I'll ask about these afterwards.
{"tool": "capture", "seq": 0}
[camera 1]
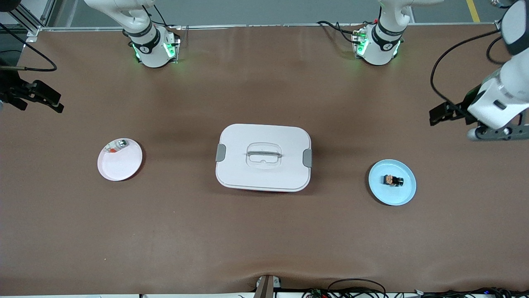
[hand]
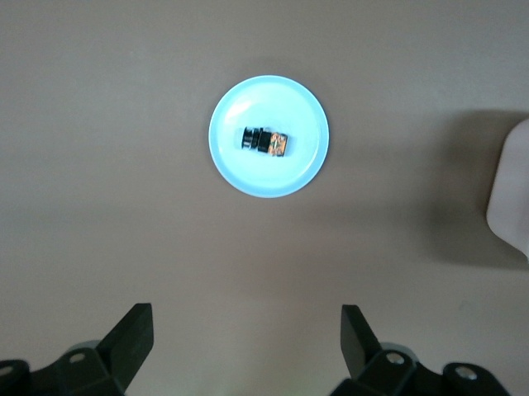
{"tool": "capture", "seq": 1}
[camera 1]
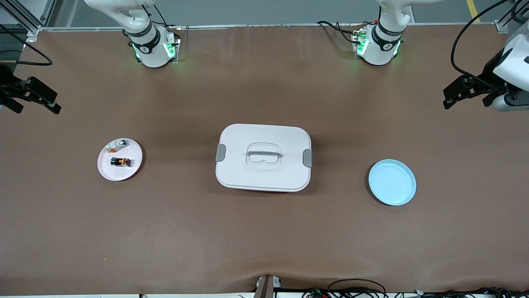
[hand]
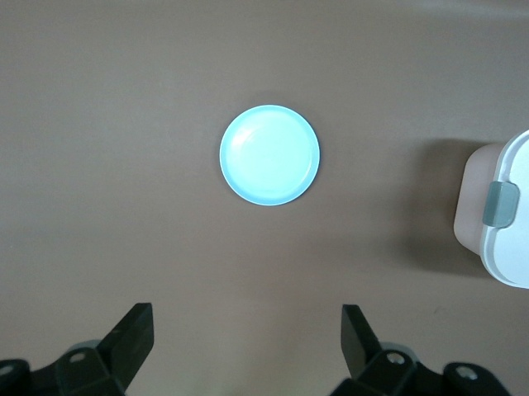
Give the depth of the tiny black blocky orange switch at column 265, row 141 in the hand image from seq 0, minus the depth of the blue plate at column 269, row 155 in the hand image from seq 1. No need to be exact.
-12 cm
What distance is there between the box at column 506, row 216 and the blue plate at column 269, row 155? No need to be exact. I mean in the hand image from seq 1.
38 cm
